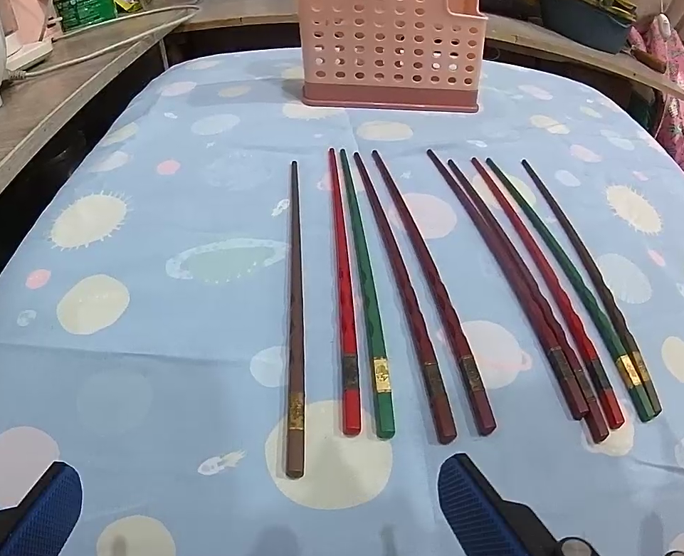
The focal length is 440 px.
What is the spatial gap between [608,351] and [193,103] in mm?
440

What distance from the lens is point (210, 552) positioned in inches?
5.53

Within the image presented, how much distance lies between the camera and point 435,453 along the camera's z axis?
0.178 m

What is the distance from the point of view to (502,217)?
29.9 centimetres

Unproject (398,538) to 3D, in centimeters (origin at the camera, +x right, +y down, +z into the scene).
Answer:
(2.7, 10.1, 15.1)

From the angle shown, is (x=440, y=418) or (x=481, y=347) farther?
(x=481, y=347)

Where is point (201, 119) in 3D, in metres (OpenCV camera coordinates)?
(-0.132, -0.160, 0.398)

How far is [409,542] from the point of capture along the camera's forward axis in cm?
15.0

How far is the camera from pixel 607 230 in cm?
30.1

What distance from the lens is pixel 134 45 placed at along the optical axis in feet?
1.440

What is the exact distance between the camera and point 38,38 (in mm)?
523

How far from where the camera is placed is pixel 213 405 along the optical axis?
7.44 inches

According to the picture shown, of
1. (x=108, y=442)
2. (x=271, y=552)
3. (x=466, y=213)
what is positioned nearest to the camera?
(x=271, y=552)

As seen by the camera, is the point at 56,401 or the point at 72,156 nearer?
the point at 56,401

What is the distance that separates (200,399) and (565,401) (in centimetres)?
18.3

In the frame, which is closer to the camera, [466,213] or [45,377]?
[45,377]

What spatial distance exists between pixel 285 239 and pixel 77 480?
0.654 ft

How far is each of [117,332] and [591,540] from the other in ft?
0.863

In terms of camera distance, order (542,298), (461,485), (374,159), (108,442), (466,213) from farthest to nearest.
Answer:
1. (374,159)
2. (466,213)
3. (542,298)
4. (108,442)
5. (461,485)

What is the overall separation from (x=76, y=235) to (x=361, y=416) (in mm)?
237

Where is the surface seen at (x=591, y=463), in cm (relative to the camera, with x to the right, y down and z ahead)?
(12.6, 8.2, 17.4)

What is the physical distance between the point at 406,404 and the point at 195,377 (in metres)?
0.102

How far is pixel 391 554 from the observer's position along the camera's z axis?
146mm
